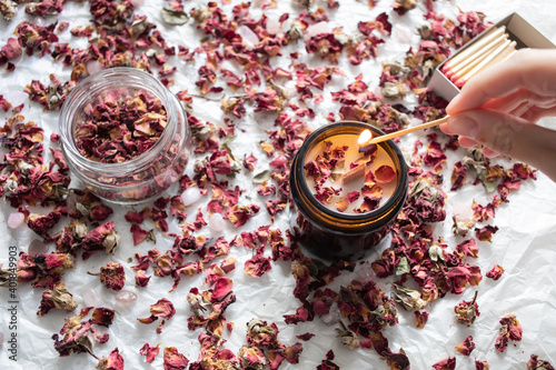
Q: Which object, the glass jar rim at pixel (115,83) or the match stick at pixel (408,130), has more distance to the camera? Answer in a sentence.
A: It's the glass jar rim.
Q: I need the actual distance from the amber glass candle jar at pixel (334,222) to the lit candle at pixel (346,190), not the on-screen one. (Unit: inches) Tell me briefly.
A: Just about 1.0 inches.
Q: teleop here, will the clear glass jar at pixel (136,168) fit between the pads at 4.4 inches open?
A: yes
